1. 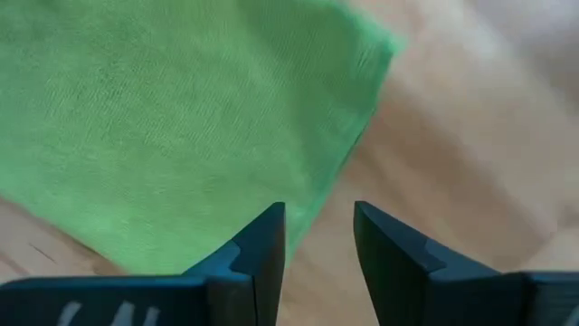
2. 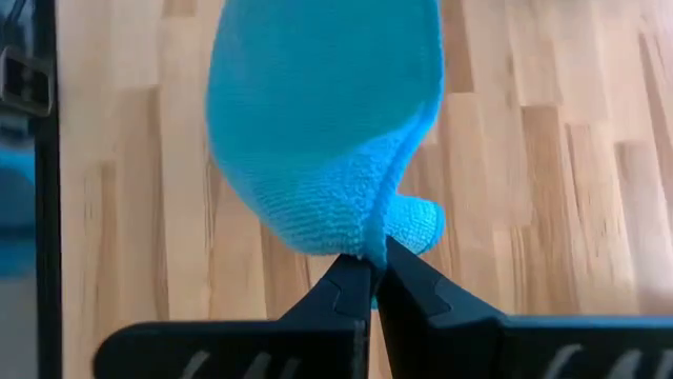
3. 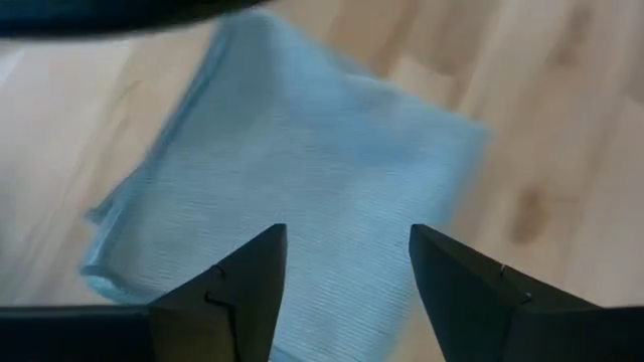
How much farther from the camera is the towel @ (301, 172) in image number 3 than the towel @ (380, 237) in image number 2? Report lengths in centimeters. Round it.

9 cm.

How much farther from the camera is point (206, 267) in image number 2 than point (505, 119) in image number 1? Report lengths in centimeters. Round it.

14 cm.

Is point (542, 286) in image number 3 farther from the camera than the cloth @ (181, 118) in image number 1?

No.

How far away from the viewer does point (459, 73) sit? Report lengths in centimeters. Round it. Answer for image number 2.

34 cm.

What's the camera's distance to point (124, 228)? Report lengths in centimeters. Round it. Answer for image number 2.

31 cm.

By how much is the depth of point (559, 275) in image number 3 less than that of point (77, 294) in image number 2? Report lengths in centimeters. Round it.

12 cm.

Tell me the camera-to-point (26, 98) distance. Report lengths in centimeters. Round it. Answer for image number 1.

18 cm.

